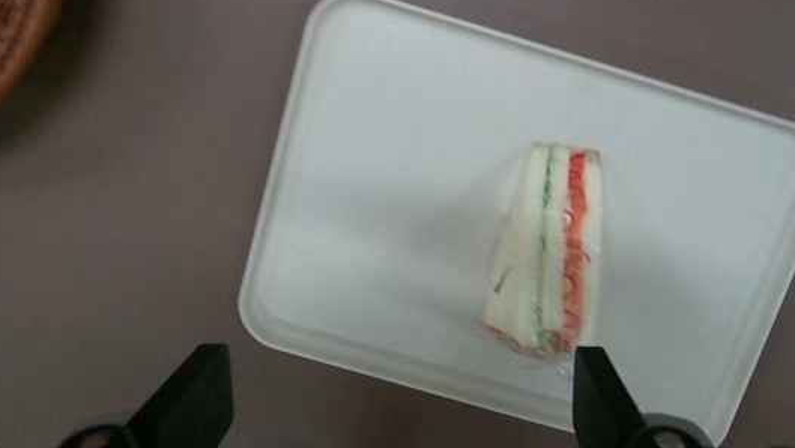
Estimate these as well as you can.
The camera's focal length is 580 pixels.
fingers to the tray at pixel (388, 190) forward along the gripper's axis: 10.1 inches
the sandwich at pixel (552, 251) forward separation from the jaw tips along the tool axis: 8.0 inches
the tray at pixel (388, 190) left-right relation to gripper: left
L/R of the sandwich at pixel (552, 251) w.r.t. gripper: right
